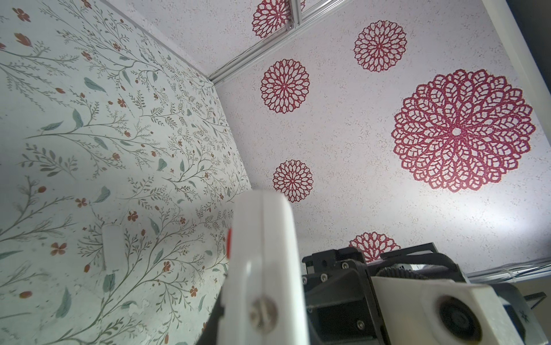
**From this vantage point, how far off is the point at (180, 272), in centimeters? Leave out the unit.**
34.5

**What is the direct line distance between the point at (147, 143) and the point at (392, 157), in centimeters? Leave out the unit.**
78.9

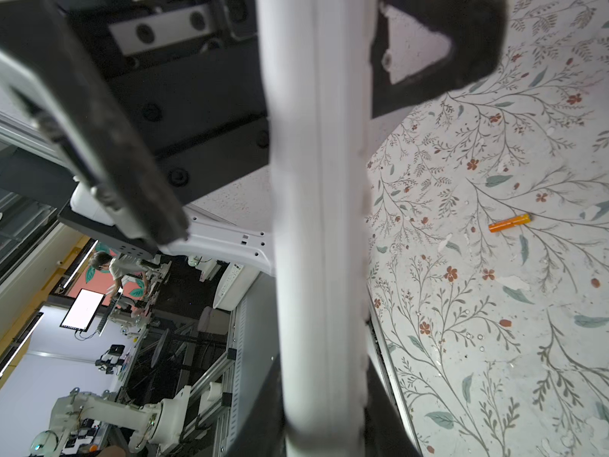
**From this vantage point, how far off is the point at (236, 331), in centimeters? Leave out the unit.**
84.7

**What is the direct line distance between the point at (485, 274) and the point at (413, 224), in centimeters? Leave out the unit.**
13.9

